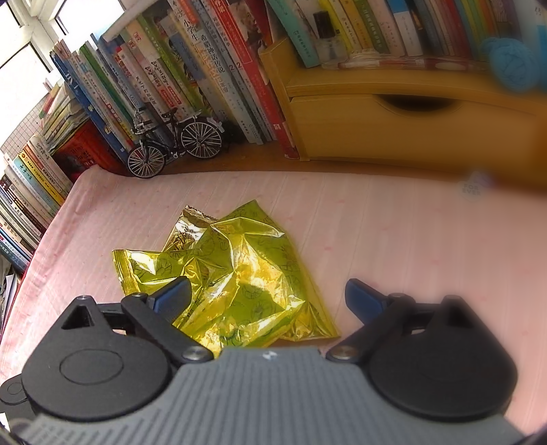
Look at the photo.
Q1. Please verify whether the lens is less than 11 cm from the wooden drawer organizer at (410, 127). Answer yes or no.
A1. no

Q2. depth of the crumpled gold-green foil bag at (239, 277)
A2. 17.5 cm

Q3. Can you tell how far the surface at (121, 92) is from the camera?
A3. 30.8 cm

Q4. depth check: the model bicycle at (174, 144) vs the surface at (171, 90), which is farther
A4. the model bicycle at (174, 144)

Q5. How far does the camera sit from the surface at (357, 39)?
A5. 19.1 cm

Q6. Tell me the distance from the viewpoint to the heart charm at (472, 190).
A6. 17.5 cm

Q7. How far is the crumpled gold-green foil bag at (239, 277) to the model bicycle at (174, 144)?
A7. 26.4 cm

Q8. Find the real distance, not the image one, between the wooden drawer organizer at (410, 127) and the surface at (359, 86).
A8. 5.5 cm

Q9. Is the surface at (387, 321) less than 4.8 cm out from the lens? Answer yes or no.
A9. no

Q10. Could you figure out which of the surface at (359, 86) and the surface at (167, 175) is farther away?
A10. the surface at (167, 175)

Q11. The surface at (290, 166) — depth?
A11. 28.2 cm

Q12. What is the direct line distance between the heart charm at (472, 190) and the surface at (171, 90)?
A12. 36.8 cm

